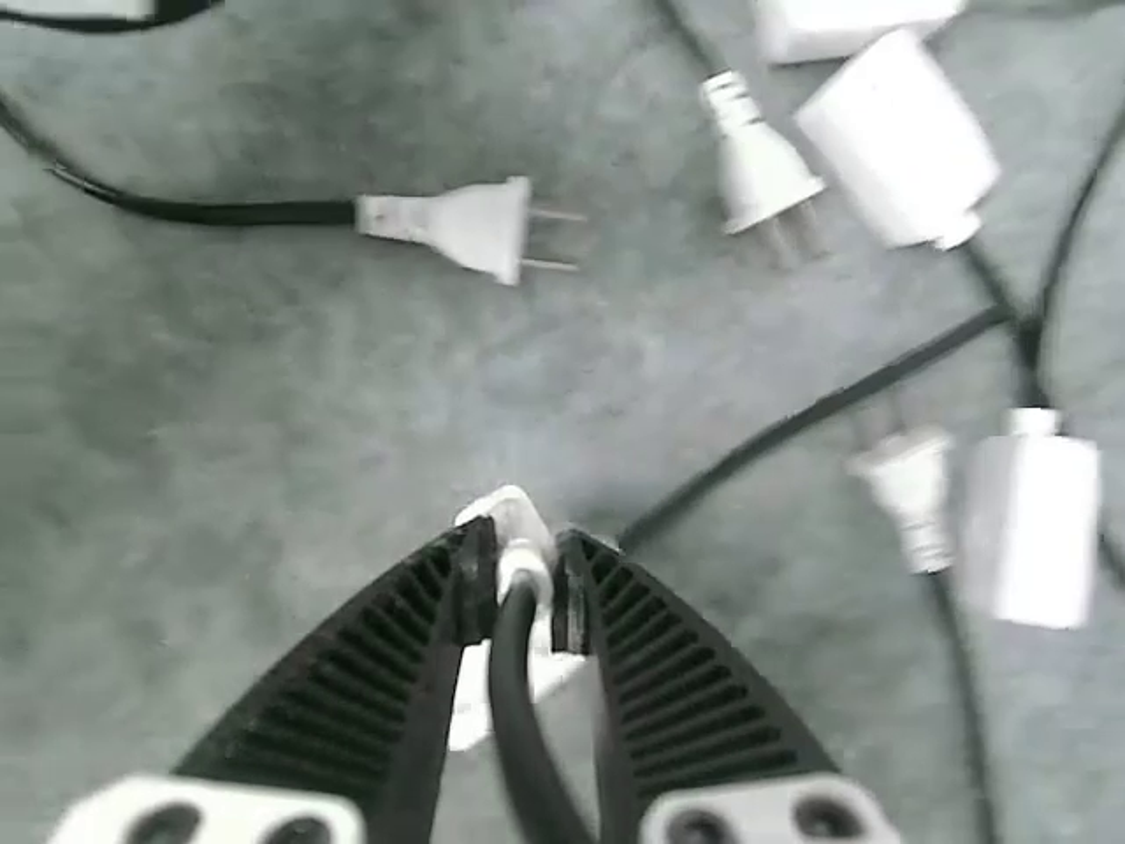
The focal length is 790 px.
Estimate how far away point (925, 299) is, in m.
0.230
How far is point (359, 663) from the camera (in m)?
0.094
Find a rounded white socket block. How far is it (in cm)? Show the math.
Position in the image: (897, 132)
Endpoints: (844, 65), (969, 237)
Size in pixels = sqrt((969 - 844)^2 + (237 - 65)^2) = 213 px
Actual size ≈ 6.0 cm
Distance = focal length * actual size / size in pixels = 790 * 6.0 / 213 = 22.3 cm
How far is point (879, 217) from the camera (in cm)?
22.1
